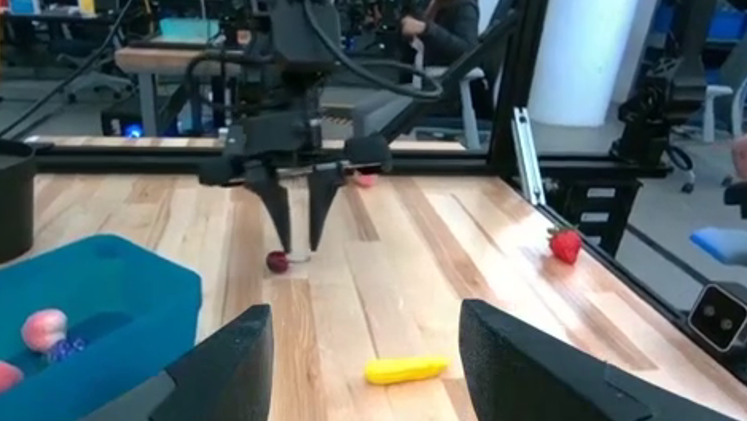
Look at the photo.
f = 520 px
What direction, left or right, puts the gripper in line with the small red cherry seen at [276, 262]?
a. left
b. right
a. left

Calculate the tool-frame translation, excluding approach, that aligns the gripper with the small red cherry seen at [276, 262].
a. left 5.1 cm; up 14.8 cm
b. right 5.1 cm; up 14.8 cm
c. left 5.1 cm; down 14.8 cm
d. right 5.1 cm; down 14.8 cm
c. left 5.1 cm; down 14.8 cm

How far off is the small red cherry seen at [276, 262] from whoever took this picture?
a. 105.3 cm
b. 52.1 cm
b. 52.1 cm

